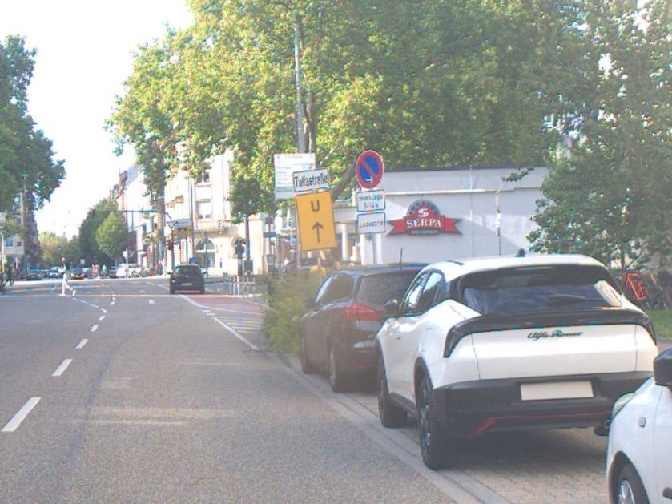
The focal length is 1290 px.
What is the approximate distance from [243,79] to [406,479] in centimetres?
4601

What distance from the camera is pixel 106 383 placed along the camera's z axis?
16896 mm

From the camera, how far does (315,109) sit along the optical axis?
60.2m

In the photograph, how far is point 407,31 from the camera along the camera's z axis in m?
59.7

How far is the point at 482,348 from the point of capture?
9.57 meters

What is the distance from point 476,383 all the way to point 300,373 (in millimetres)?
9868

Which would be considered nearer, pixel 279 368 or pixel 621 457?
pixel 621 457

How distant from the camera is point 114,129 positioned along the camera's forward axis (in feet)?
217

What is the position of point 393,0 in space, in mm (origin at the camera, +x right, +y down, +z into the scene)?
(2313, -9732, 53257)

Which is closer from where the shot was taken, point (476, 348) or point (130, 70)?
point (476, 348)

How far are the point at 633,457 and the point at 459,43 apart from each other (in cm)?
5299

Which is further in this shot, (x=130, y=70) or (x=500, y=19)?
(x=130, y=70)

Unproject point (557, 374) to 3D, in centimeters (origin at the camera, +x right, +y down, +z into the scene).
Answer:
(158, 84, 954)

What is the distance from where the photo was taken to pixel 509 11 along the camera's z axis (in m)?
57.7

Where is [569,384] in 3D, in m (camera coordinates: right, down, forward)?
(1.66, 0.91, 9.54)

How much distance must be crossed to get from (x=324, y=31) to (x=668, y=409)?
4916 centimetres

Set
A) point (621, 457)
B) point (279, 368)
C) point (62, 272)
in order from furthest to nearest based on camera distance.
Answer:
point (62, 272) → point (279, 368) → point (621, 457)

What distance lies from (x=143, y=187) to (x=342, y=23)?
17270mm

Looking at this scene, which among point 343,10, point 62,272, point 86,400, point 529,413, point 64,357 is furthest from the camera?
point 62,272

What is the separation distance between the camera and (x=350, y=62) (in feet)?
184

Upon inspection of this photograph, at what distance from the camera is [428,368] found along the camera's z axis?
398 inches

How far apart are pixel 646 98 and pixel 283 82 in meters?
32.7

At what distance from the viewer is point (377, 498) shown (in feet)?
28.8
